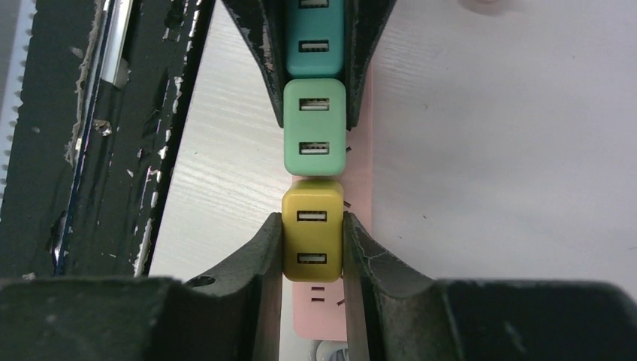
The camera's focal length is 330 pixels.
Pixel [148, 170] sits 8.9 inches from the camera.
The distance of pixel [317, 91] from pixel [194, 83] is about 4.9 inches.
From the camera, pixel [317, 91] is more distant than pixel [66, 290] by 3.9 inches.
The depth at pixel [237, 160] is 8.7 inches.
From where the picture was taken, pixel [194, 83] is about 8.7 inches away.
From the look of it, pixel [230, 247] is 8.9 inches from the camera.
The distance of pixel [66, 290] from pixel [230, 247] is about 7.8 inches.
Pixel [561, 44] is at a depth of 7.7 inches.
